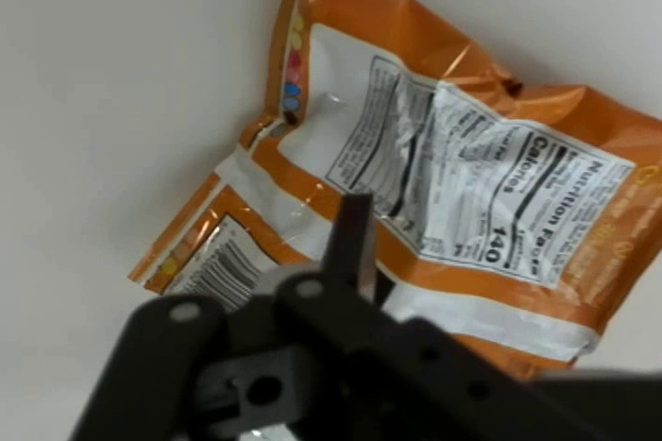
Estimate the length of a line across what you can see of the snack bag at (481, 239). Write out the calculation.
Actual size ≈ 14.3 cm
Edges: (250, 124), (615, 306)
Size in pixels = √((615 − 250)² + (306 − 124)²) = 408 px
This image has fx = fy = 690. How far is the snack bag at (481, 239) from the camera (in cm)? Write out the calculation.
Distance = focal length × actual size ÷ size in pixels = 690 × 14.3 ÷ 408 = 24.2 cm
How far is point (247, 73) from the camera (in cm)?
23.4
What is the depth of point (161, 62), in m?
0.232
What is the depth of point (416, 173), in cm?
21.1
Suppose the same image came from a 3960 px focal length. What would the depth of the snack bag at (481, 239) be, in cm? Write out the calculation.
Distance = focal length × actual size ÷ size in pixels = 3960 × 14.3 ÷ 408 = 138.8 cm
